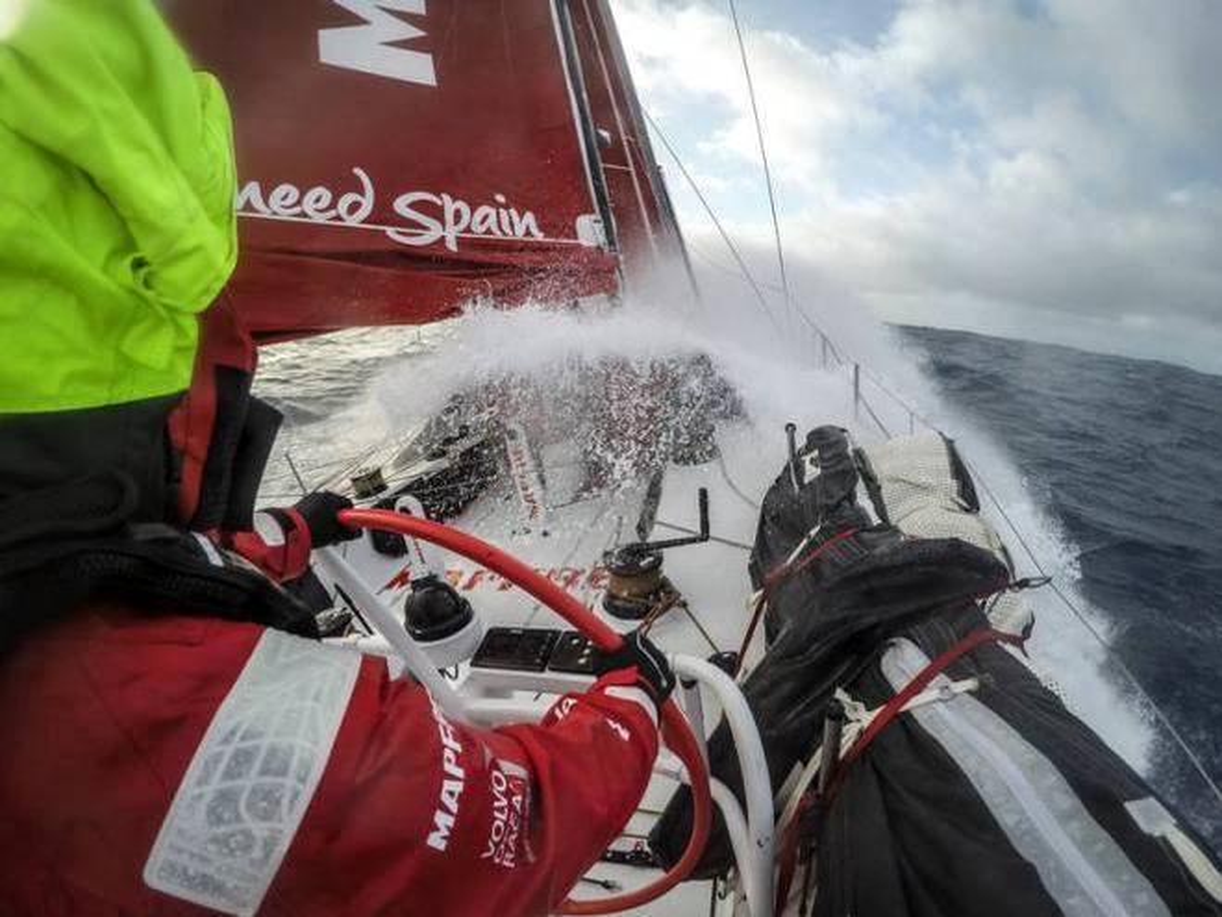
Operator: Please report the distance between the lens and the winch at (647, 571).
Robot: 84.0in
